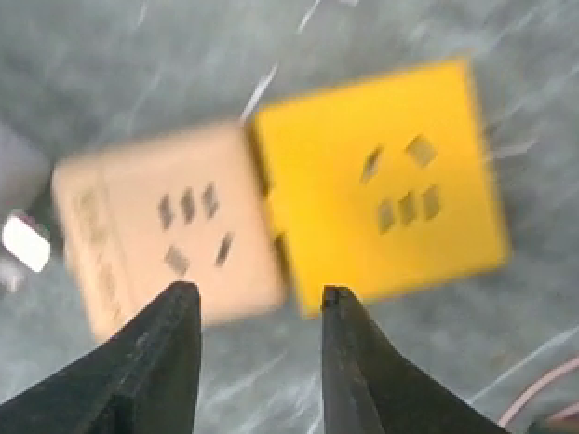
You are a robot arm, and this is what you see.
the yellow cube at pixel [386, 211]_width: 6 cm
the yellow cube at pixel [386, 211] distance from lens: 23 cm
